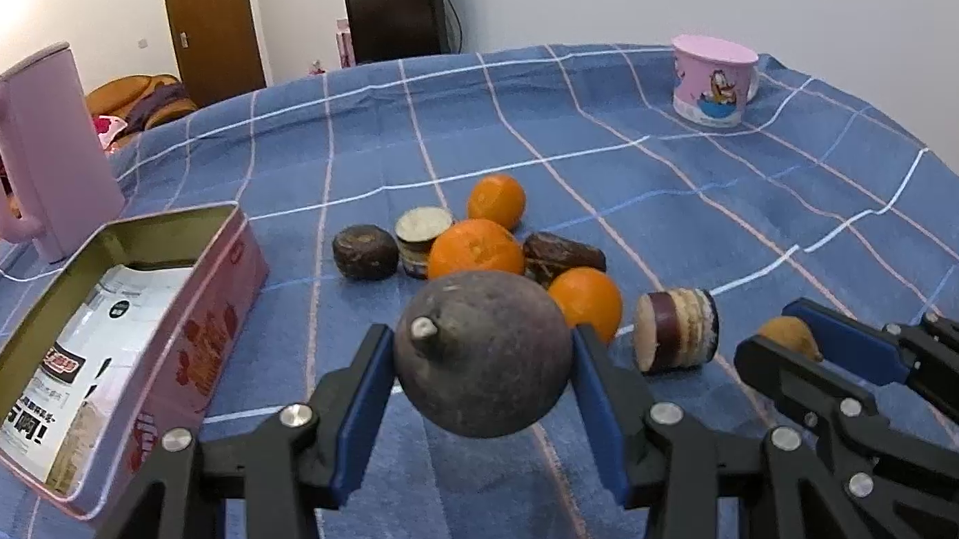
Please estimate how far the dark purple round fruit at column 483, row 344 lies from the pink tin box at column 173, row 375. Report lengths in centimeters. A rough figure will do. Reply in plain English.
The distance of the dark purple round fruit at column 483, row 344 from the pink tin box at column 173, row 375 is about 14 cm.
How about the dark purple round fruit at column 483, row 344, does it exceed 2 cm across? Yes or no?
Yes
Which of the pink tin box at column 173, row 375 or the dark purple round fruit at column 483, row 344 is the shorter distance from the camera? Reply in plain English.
Between the pink tin box at column 173, row 375 and the dark purple round fruit at column 483, row 344, the one closer to the camera is the dark purple round fruit.
